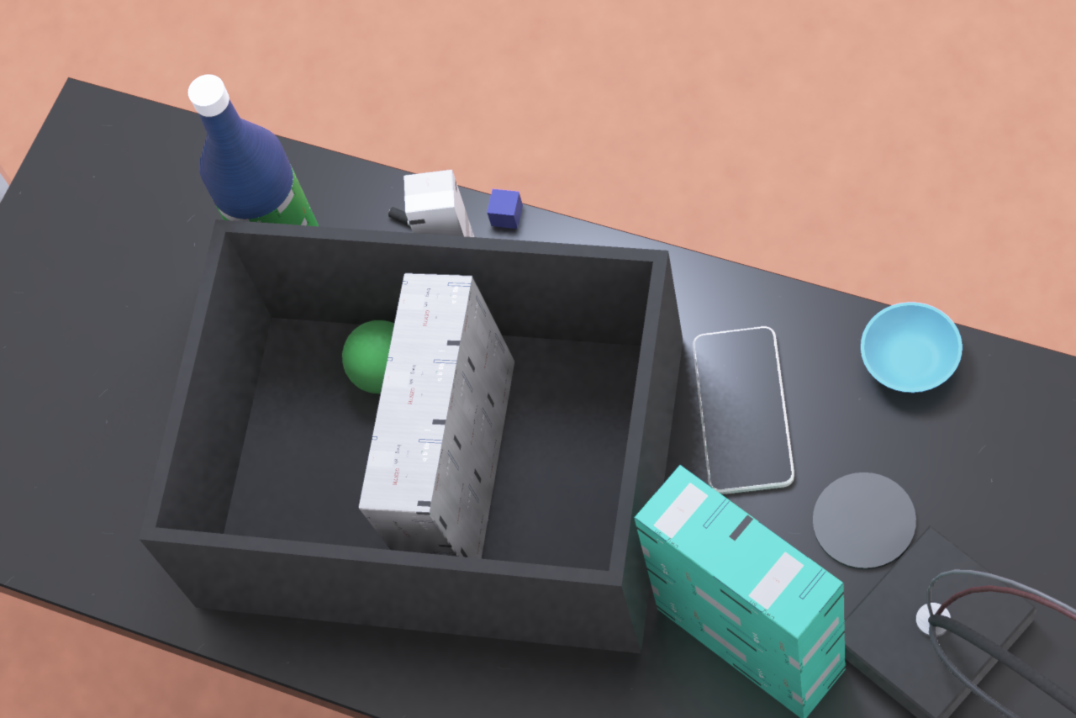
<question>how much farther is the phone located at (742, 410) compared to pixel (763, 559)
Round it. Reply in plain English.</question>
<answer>Roughly 1 foot farther from the camera.</answer>
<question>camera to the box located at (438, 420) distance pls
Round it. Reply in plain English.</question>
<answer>Roughly 6 feet.</answer>
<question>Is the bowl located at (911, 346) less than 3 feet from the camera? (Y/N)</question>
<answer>N</answer>
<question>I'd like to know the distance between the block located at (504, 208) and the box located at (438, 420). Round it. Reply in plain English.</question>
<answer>~1 foot</answer>
